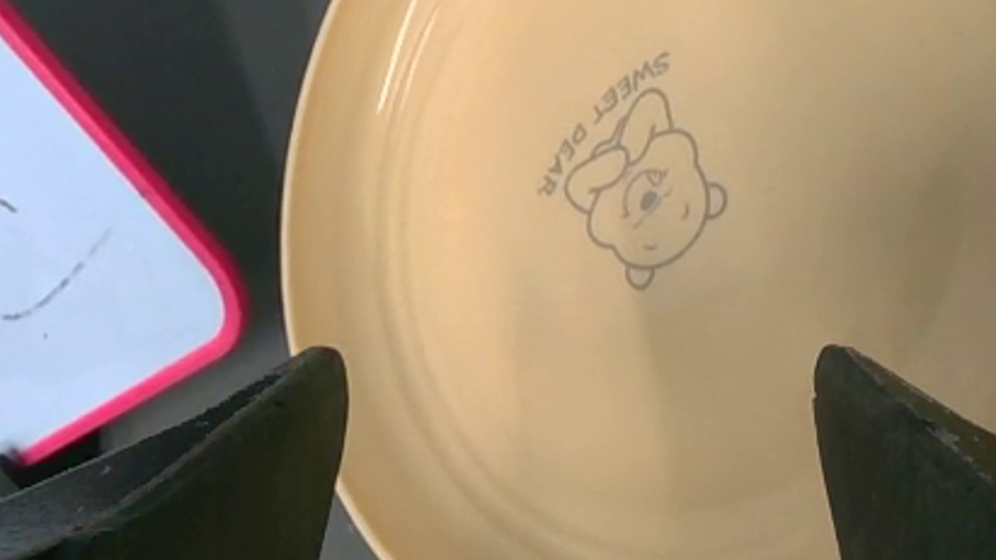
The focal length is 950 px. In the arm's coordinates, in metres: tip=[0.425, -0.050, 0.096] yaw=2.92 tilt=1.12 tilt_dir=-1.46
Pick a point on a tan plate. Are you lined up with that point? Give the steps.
Tan plate: pixel (725, 66)
Where the gripper would land if lowered vertically: (725, 370)
Error right in the picture ≈ 0.002 m
Error up in the picture ≈ 0.063 m
Picture right, in the arm's axes = (cos(yaw), sin(yaw)) = (cos(2.92), sin(2.92)) = (-0.976, 0.220)
Picture up, in the arm's axes = (-sin(yaw), cos(yaw)) = (-0.220, -0.976)
Move = error right * picture right + error up * picture up = 0.002 * (-0.976, 0.220) + 0.063 * (-0.220, -0.976) = (-0.016, -0.061) m
Target = tip + move = (0.425, -0.050) + (-0.016, -0.061) = (0.409, -0.111) m
Length of the move = sqrt((-0.016)^2 + (-0.061)^2) = 0.063 m
Lined up (within 0.02 m)? 0.063 >= 0.02, so no
